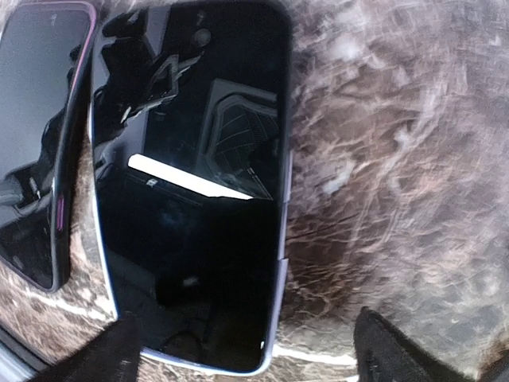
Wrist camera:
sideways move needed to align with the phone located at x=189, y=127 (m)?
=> 0.020 m to the left
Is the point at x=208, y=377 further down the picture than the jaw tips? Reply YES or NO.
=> YES
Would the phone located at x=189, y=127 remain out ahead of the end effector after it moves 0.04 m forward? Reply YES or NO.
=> NO
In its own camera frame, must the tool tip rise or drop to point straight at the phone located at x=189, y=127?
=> up
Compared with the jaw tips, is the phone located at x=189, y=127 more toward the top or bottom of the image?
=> top
